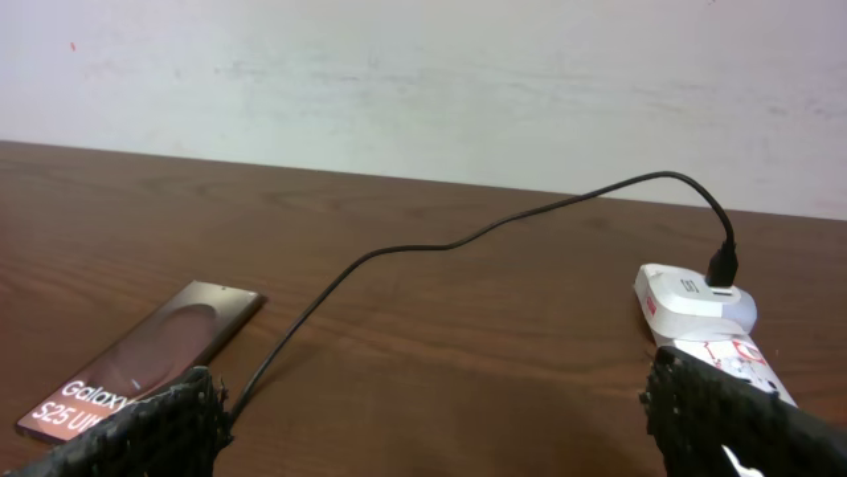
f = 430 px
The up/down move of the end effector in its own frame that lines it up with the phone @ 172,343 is 14.5 cm down.
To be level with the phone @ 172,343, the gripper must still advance 19.8 cm.
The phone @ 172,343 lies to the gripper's left.
